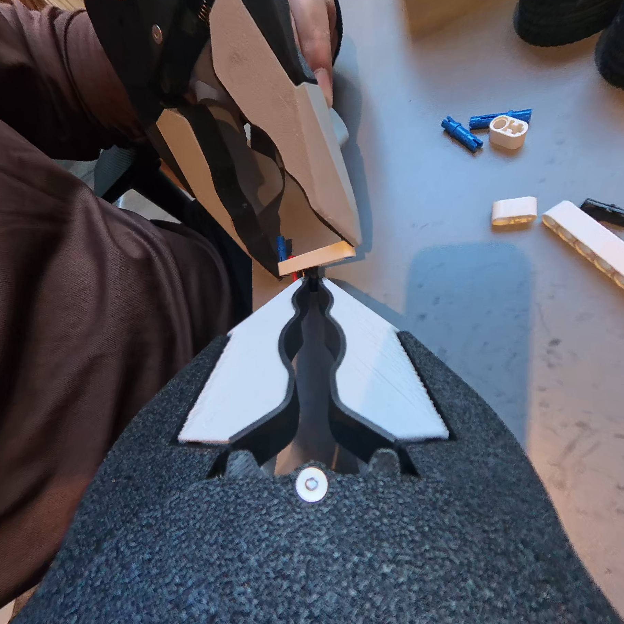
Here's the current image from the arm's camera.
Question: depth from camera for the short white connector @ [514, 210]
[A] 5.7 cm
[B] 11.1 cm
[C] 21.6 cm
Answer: B

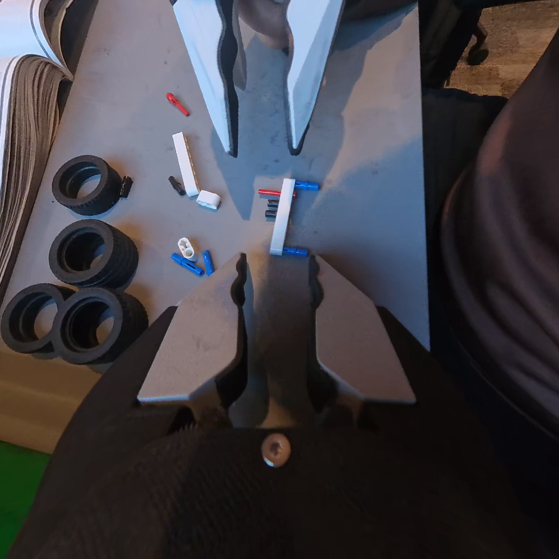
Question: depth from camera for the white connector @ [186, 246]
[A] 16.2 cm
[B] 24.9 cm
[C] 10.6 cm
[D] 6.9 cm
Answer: A

